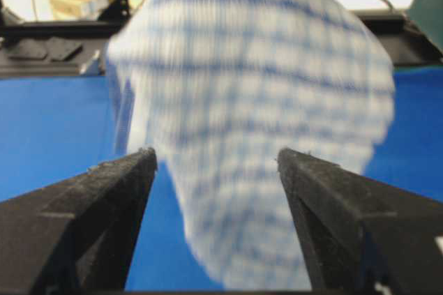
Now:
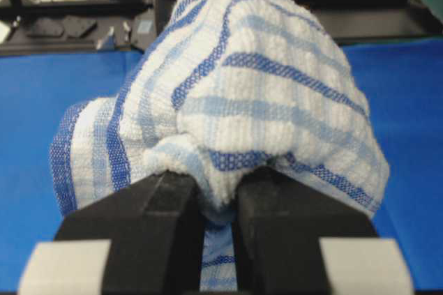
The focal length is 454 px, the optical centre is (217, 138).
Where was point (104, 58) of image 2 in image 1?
[88, 84]
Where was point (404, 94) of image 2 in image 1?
[403, 125]
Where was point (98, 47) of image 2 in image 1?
[81, 72]
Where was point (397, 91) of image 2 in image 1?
[396, 122]
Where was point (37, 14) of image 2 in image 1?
[20, 35]
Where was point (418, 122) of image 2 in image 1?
[419, 156]
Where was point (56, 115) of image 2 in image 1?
[33, 144]
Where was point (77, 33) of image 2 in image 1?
[61, 55]
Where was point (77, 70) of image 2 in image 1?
[58, 96]
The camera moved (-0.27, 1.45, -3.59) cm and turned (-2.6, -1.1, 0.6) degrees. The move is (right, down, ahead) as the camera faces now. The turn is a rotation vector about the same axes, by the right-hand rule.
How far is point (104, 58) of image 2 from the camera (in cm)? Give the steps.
In image 1: (88, 84)
Lens distortion: small
Corrected for the turn = (88, 84) rotated by (2.6, 1.1, -0.6) degrees = (96, 65)
Shift in x = 96 - 104 = -8 px, too small to triangulate
Estimated depth ~ 67.6 cm
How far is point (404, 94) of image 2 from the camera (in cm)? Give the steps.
In image 1: (403, 125)
Lens distortion: small
Corrected for the turn = (403, 125) rotated by (2.6, 1.1, -0.6) degrees = (413, 102)
Shift in x = 413 - 404 = 9 px, too small to triangulate
Estimated depth ~ 60.0 cm
